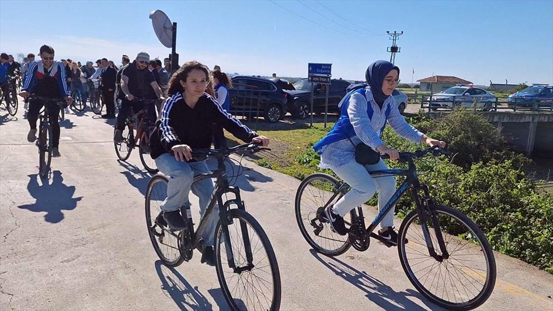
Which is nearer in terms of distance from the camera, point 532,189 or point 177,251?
point 177,251

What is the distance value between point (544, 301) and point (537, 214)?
7.02 ft

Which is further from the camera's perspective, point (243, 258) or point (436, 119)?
point (436, 119)

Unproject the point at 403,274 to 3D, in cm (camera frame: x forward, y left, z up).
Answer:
(410, -116, -108)

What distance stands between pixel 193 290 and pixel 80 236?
1716mm

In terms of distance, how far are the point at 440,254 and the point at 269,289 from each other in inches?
58.8

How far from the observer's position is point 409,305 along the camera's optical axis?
3574 mm

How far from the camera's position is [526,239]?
191 inches

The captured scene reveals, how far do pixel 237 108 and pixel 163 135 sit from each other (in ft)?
41.8

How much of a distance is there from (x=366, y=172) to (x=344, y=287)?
3.27ft

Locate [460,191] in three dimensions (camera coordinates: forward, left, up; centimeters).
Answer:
(616, -251, -50)

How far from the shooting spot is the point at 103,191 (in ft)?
20.7

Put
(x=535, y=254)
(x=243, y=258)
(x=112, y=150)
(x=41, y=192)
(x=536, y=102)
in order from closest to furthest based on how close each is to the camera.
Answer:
(x=243, y=258) → (x=535, y=254) → (x=41, y=192) → (x=112, y=150) → (x=536, y=102)

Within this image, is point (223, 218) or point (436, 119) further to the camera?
point (436, 119)

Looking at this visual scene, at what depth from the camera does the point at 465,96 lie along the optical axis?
2706 cm

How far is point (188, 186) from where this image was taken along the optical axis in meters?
3.48

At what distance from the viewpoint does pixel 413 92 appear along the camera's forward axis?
4756cm

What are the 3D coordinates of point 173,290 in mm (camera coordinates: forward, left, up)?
(3674, 835, -1100)

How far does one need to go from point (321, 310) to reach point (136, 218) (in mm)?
2749

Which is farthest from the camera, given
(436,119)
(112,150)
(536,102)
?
(536,102)

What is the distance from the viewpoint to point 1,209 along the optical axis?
17.7ft

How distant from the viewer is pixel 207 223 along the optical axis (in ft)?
11.3

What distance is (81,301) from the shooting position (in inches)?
136
